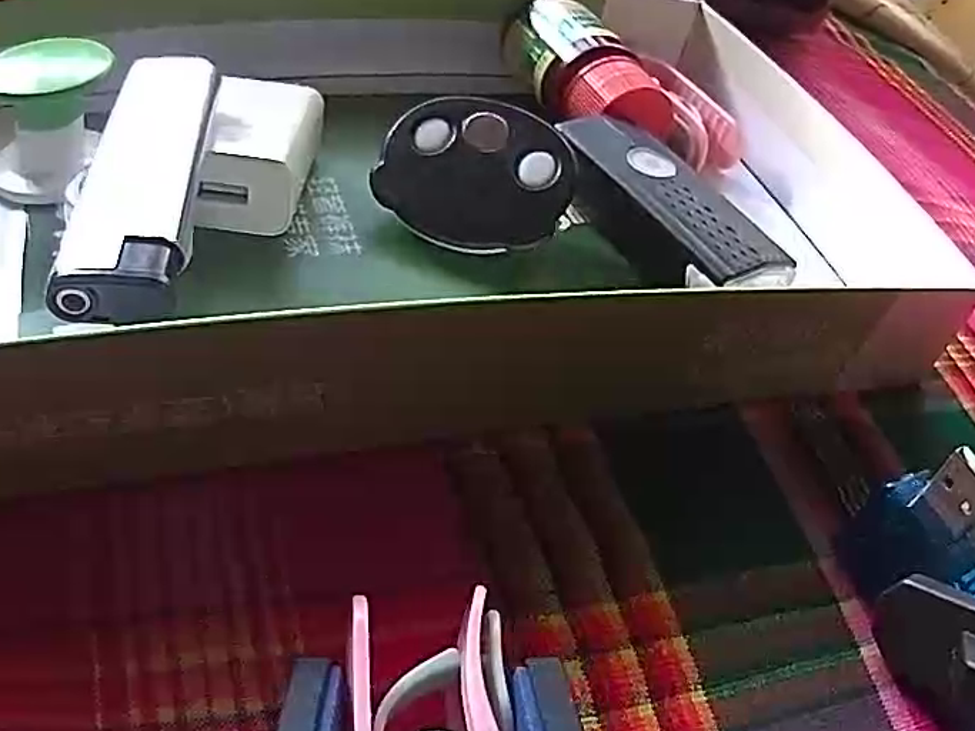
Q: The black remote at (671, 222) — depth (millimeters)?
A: approx. 188 mm
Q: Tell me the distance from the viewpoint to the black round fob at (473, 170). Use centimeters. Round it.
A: approx. 19 cm
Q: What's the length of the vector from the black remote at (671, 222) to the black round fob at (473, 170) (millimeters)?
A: approx. 46 mm
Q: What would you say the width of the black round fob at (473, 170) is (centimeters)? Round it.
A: approx. 4 cm
